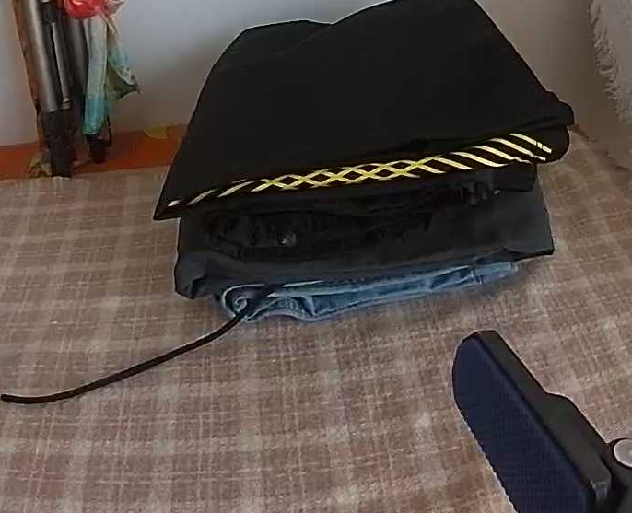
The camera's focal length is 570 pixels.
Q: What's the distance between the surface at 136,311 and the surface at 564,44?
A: It's about 52.7 cm.
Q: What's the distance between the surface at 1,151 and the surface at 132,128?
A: It's about 15.5 cm.
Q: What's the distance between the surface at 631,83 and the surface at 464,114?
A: It's about 25.7 cm.
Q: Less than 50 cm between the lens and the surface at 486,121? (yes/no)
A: Yes.
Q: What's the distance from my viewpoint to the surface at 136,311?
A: It's roughly 37.8 cm from the lens.
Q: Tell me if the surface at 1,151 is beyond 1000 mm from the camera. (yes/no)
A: No.
